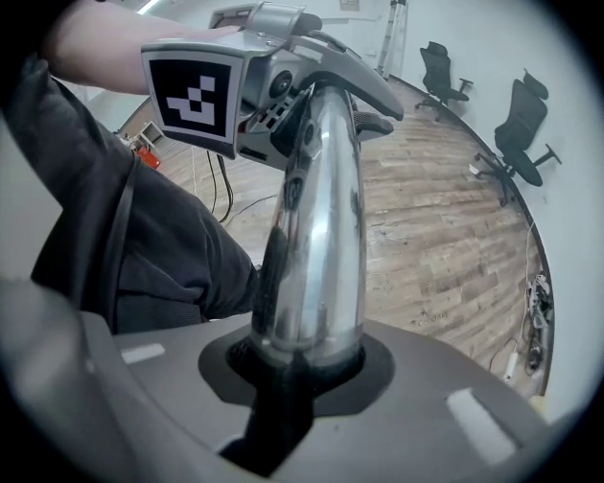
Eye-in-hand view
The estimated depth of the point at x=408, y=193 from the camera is 87.1 cm.
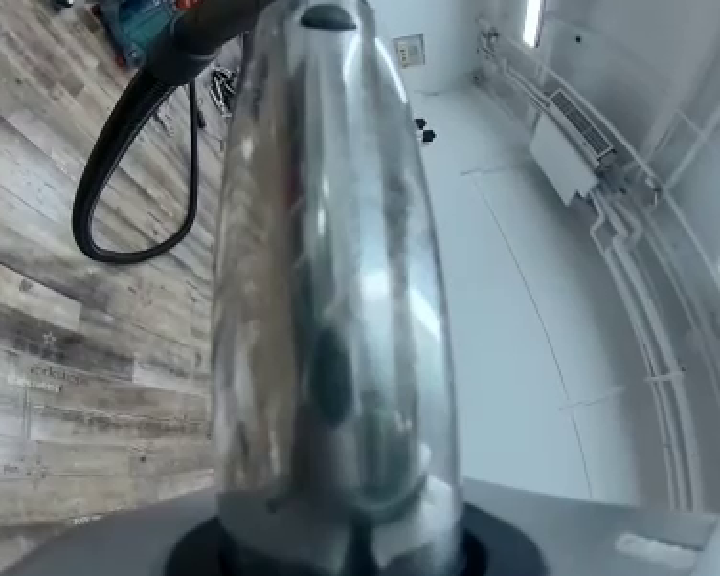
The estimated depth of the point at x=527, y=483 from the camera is 177.2 cm.
